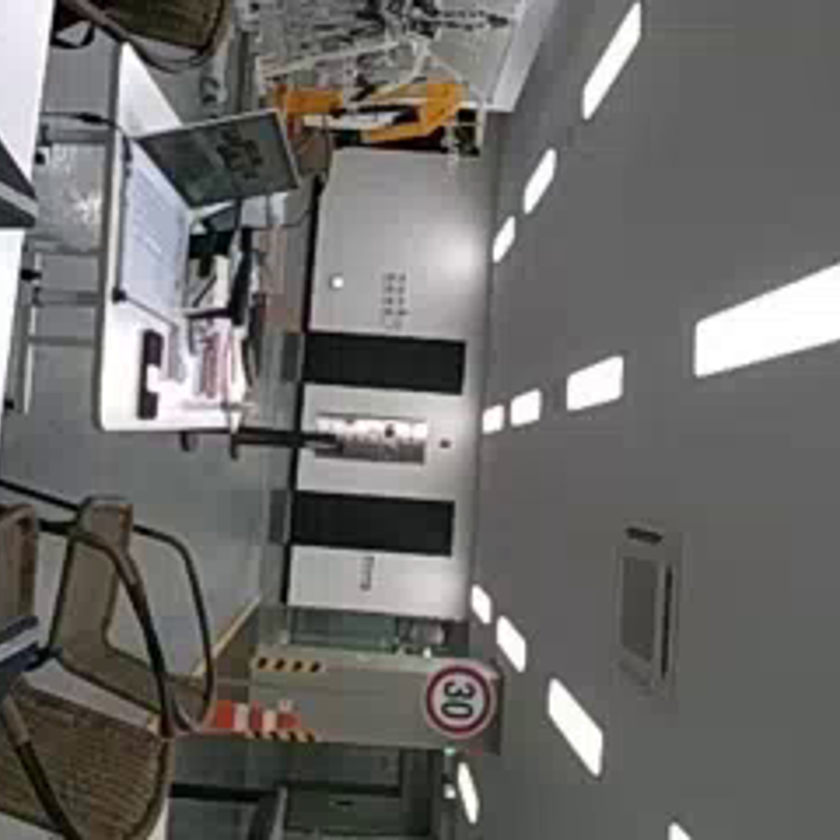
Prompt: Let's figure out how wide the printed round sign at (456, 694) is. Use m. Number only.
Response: 0.42

